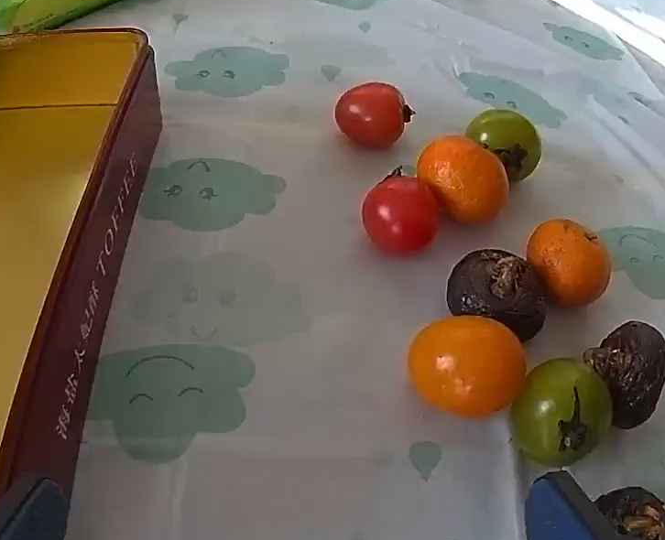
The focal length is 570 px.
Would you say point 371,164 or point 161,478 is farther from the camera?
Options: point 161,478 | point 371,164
point 371,164
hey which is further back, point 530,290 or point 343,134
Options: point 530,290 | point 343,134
point 343,134
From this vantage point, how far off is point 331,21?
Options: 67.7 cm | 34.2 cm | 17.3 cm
34.2 cm
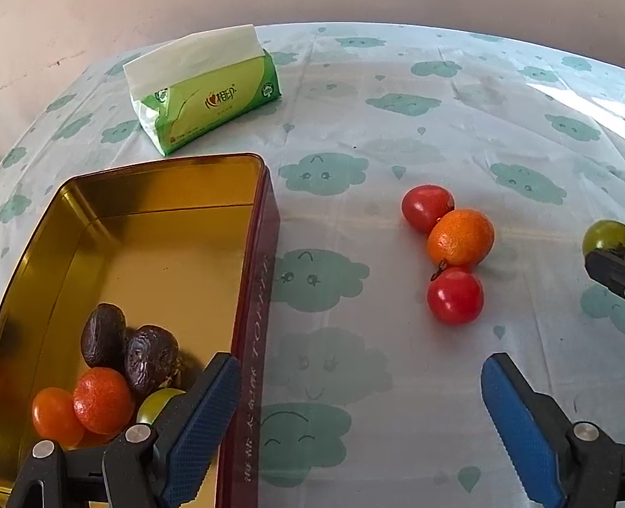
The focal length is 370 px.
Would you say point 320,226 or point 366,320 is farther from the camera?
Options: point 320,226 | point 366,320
point 320,226
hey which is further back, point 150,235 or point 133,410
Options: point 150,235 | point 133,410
point 150,235
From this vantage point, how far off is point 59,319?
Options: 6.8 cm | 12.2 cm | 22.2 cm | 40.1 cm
22.2 cm
